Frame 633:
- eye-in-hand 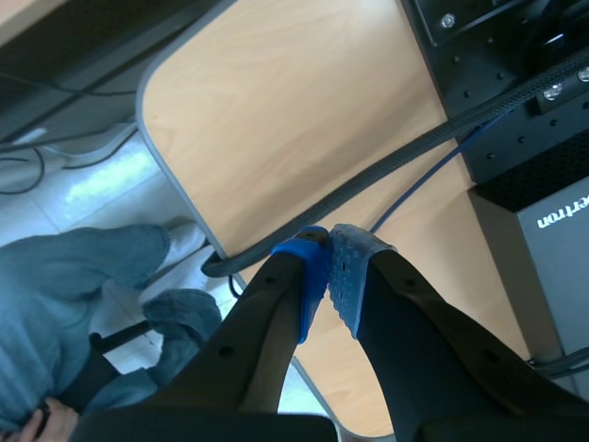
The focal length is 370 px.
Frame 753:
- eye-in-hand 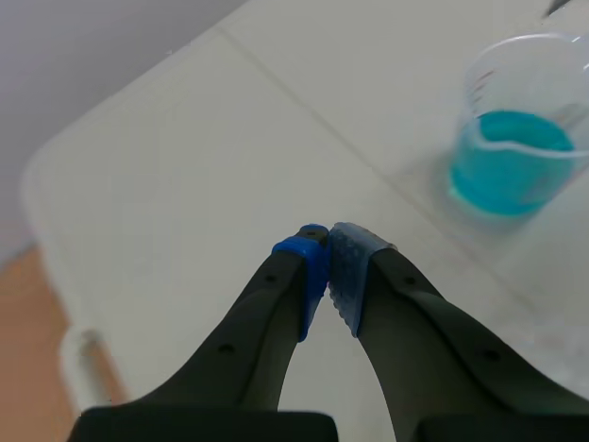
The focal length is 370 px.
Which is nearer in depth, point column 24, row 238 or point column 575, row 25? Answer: Pretty sure it's point column 575, row 25.
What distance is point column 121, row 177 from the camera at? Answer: It's 14.5 in away.
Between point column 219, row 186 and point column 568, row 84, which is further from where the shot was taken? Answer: I'd go with point column 219, row 186.
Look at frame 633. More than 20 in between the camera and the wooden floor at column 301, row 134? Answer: no
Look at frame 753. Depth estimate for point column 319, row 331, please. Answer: 10.5 in from the camera.
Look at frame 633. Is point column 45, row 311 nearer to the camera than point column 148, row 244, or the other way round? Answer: Closer: point column 45, row 311
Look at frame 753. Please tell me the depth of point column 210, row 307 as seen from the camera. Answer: Estimated at 11.5 in.
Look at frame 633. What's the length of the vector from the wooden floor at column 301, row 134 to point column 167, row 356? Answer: I get 30.9 in.
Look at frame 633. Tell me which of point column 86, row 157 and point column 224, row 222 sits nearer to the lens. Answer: Point column 224, row 222 is closest.
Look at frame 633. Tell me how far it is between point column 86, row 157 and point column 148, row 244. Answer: My estimate is 14.2 in.
